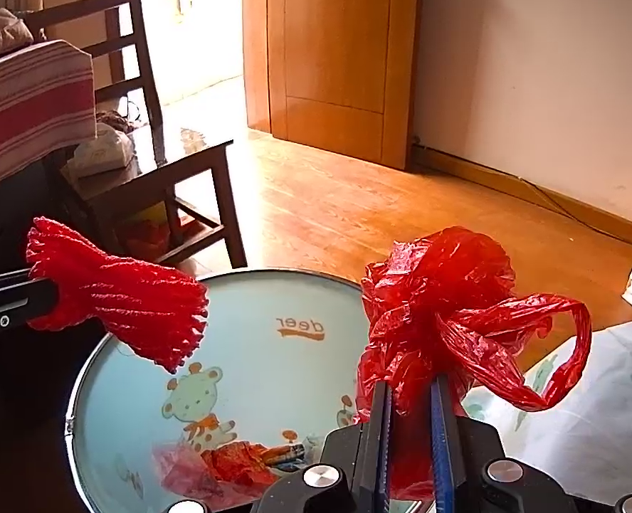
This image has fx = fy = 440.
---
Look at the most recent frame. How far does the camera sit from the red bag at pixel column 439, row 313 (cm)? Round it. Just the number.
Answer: 12
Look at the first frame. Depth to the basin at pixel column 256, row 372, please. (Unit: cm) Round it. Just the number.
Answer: 36
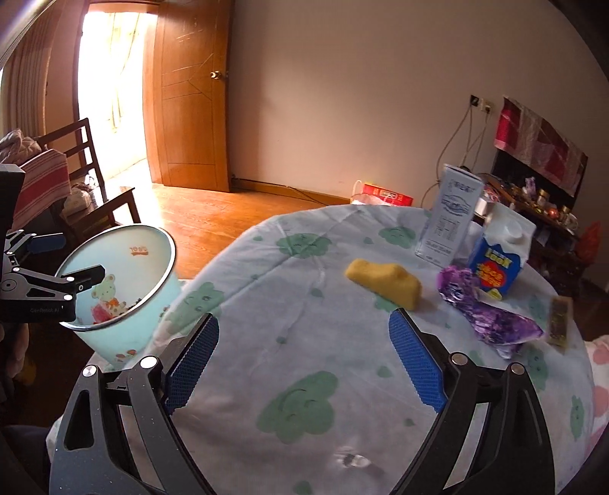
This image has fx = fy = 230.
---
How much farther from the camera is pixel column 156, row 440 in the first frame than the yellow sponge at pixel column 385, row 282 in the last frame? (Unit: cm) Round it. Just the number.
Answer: 8
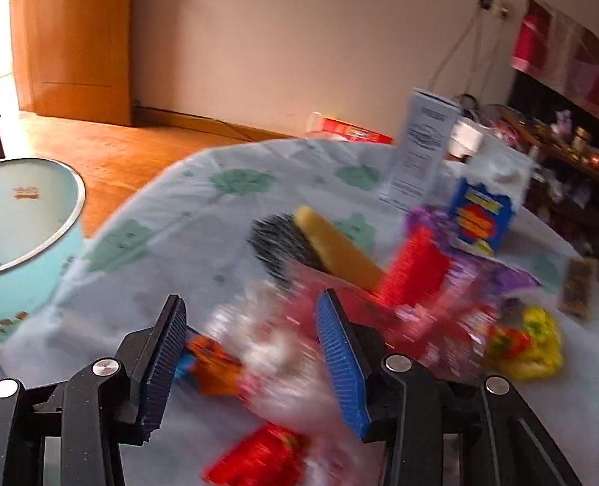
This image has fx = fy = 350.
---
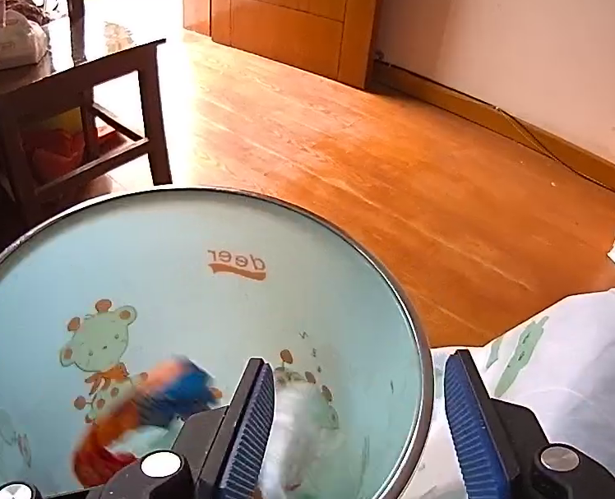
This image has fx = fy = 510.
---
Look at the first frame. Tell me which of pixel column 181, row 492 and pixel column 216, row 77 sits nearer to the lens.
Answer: pixel column 181, row 492
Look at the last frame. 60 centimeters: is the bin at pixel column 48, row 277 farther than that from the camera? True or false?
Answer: False.
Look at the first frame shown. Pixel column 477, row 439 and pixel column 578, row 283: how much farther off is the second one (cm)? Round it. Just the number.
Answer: 110
